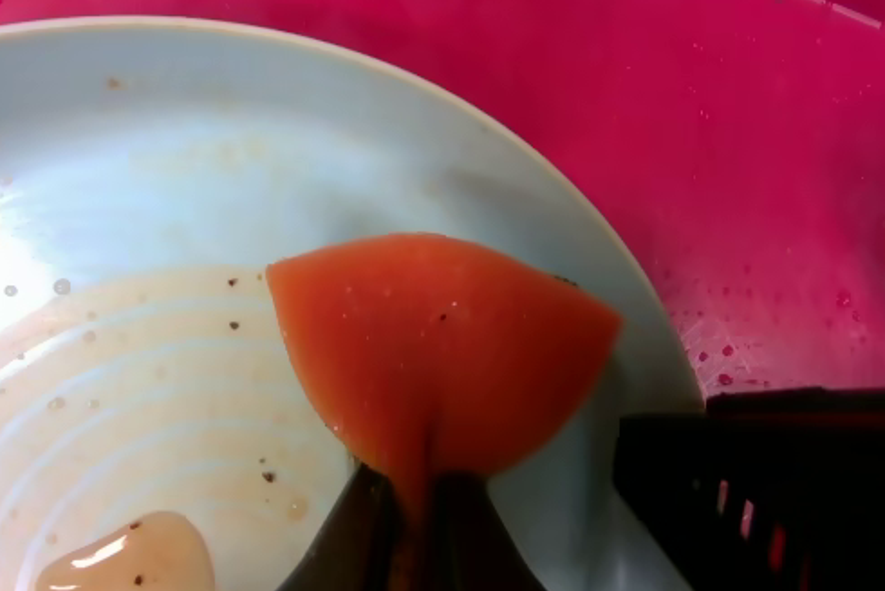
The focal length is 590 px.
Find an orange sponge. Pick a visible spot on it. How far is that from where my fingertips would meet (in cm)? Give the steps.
Where the fingertips would meet: at (412, 481), depth ~ 9.5 cm
Orange sponge: at (445, 353), depth ~ 9.3 cm
Forward = object depth - fingertip depth = 9.3 - 9.5 = -0.2 cm
Right of the fingertips ~ 0.5 cm
Down from the fingertips ~ -2.1 cm
Straight-line distance = sqrt(forward**2 + right**2 + down**2) = sqrt((-0.2)**2 + 0.5**2 + (-2.1)**2) = 2.2 cm
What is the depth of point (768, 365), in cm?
14.0
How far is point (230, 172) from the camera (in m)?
0.100
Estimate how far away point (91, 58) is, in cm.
8.6
